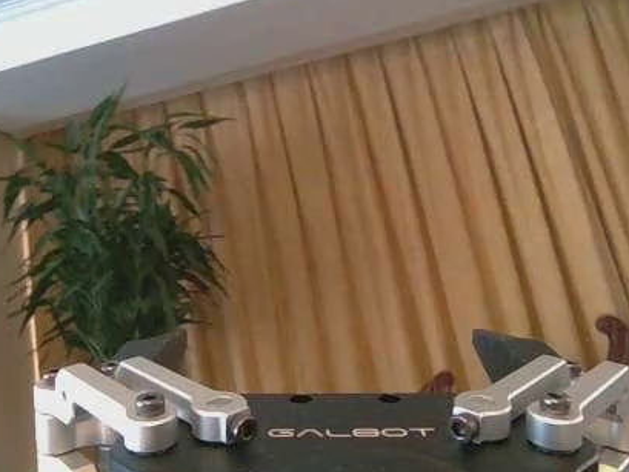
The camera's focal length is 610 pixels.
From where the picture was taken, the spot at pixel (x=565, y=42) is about 272.0 centimeters away.
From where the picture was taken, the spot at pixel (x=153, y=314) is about 204.9 centimeters away.
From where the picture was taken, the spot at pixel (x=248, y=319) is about 275.7 centimeters away.
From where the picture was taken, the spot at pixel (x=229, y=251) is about 281.4 centimeters away.
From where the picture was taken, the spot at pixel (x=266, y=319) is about 274.5 centimeters away.
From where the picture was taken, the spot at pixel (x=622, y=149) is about 261.8 centimeters away.
